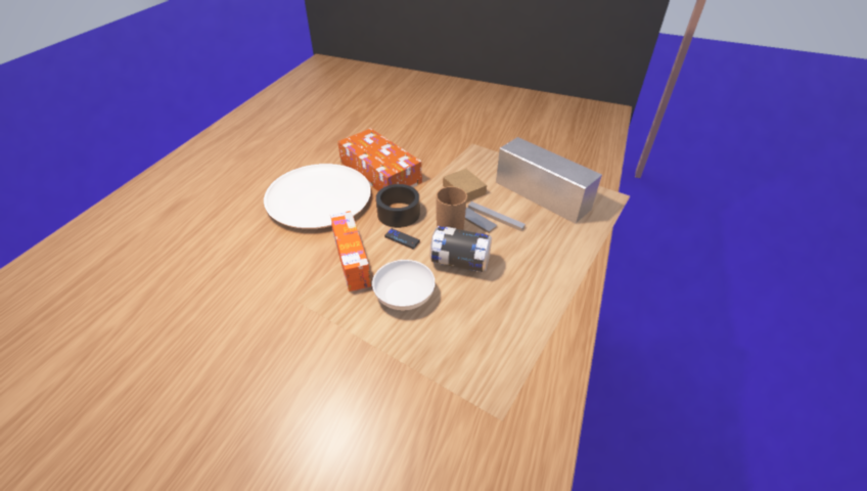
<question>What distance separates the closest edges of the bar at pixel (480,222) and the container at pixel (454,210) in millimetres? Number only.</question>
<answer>26</answer>
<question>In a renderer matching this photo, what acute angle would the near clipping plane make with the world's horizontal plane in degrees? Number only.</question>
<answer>47</answer>
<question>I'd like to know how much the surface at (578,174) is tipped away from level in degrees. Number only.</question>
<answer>0</answer>
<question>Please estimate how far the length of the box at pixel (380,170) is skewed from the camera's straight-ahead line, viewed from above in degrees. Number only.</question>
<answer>41</answer>
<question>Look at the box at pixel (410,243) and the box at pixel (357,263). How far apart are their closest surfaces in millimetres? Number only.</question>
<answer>58</answer>
